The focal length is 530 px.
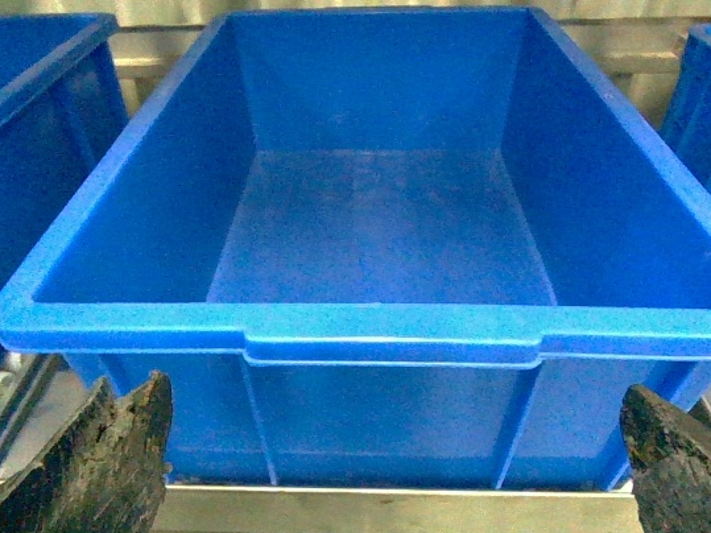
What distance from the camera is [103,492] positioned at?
3.07 inches

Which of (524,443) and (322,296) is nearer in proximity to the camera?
(524,443)

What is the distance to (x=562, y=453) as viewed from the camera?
295 mm

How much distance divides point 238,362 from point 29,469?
16.8 centimetres

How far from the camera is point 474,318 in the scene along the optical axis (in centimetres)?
21.2

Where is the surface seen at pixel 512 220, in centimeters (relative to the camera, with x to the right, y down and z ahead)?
(16.6, -4.8, 55.8)

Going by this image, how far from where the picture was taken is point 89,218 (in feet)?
0.906

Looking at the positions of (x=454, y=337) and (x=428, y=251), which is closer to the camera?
(x=454, y=337)

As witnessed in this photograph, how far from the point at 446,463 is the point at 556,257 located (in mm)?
249

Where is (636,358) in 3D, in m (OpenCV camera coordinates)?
(0.115, 0.038, 0.214)

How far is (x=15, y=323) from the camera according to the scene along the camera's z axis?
0.706 ft

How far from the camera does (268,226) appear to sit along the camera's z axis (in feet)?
1.837

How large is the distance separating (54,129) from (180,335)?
0.386 m

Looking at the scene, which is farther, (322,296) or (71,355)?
(322,296)

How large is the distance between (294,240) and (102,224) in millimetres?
261

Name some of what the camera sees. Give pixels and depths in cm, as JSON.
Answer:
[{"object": "box", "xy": [395, 329], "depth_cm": 20.7}]

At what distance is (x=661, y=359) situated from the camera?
0.704 feet

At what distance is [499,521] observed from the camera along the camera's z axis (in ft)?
1.036
